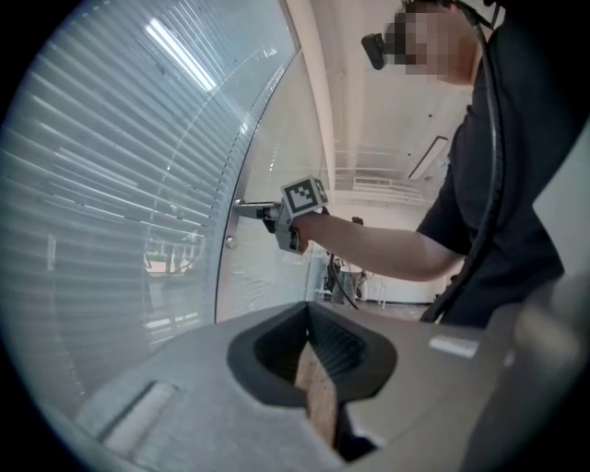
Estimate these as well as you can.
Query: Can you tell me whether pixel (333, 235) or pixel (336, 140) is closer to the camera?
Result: pixel (333, 235)
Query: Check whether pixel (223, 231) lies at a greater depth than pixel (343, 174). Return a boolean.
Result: false
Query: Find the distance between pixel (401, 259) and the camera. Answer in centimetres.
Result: 22.8 cm
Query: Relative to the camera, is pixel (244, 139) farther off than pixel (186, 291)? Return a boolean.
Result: true
